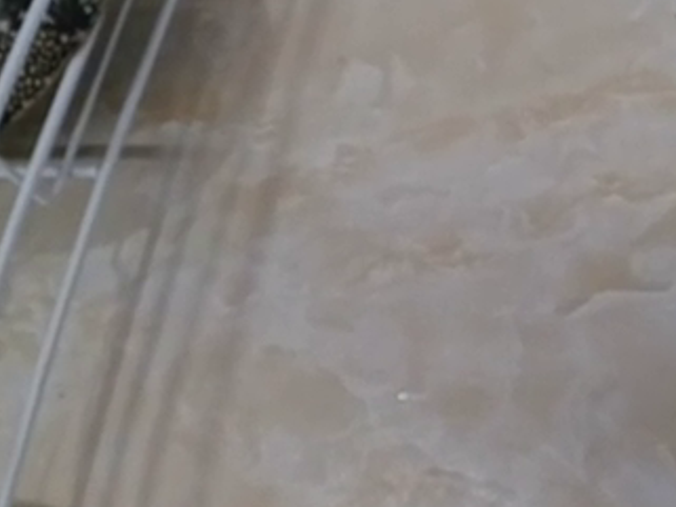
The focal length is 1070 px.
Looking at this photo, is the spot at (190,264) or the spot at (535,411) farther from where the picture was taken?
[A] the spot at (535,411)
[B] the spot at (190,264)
[B]
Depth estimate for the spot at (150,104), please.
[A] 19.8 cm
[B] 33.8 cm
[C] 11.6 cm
[B]
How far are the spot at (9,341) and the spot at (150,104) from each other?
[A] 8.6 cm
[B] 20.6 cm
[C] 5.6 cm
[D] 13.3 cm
[A]
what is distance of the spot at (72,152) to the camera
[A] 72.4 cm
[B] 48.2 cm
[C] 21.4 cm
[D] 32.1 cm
[D]
